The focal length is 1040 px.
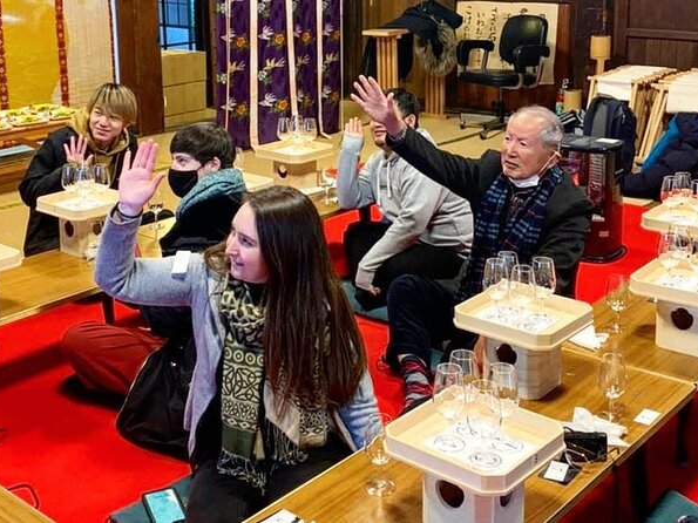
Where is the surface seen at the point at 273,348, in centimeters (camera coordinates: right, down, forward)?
(-18, 20, 243)

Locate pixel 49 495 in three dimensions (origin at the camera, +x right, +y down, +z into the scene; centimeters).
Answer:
(-92, 72, 321)

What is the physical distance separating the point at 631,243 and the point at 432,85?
4.26 metres

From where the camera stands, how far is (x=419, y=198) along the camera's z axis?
4.31 meters

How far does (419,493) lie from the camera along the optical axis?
7.42 feet

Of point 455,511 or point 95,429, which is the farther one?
point 95,429

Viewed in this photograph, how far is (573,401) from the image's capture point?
108 inches

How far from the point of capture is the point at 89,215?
12.8ft

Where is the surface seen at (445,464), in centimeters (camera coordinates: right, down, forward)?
(19, 40, 202)

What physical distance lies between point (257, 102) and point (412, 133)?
15.3ft

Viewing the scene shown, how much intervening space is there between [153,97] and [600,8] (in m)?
3.82

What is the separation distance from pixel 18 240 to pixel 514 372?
4.32 meters

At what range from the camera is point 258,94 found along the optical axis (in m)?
8.21

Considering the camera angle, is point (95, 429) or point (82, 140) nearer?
point (95, 429)

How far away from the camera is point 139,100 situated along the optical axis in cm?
834

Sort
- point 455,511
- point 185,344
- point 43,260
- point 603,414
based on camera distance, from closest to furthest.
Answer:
point 455,511 → point 603,414 → point 185,344 → point 43,260

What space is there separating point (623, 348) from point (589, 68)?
6.31 meters

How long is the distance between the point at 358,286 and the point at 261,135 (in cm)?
392

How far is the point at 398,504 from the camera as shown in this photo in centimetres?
222

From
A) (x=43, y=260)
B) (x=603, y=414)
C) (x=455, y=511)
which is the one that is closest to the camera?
(x=455, y=511)

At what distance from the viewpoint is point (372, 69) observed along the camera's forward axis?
30.3ft

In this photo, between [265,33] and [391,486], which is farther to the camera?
[265,33]

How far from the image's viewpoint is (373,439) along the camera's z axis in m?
2.42
